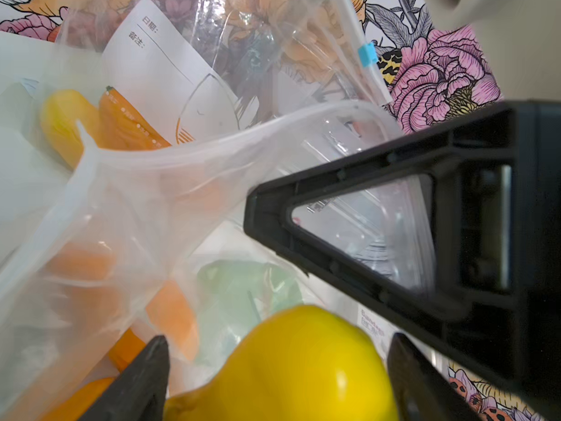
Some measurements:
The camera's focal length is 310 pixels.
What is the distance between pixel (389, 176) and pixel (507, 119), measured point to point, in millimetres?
32 millimetres
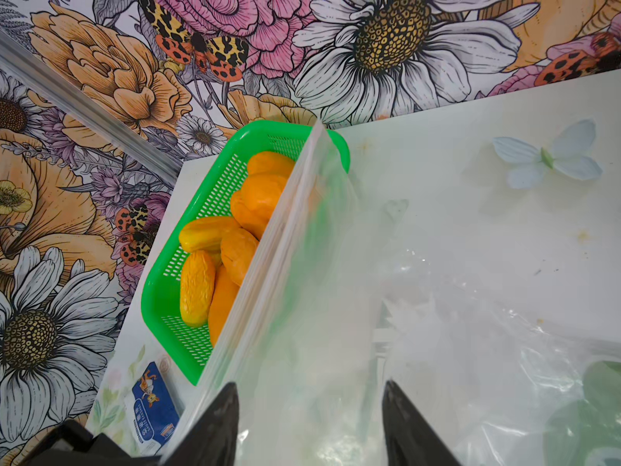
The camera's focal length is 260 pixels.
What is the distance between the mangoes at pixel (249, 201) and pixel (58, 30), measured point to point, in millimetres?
421 millimetres
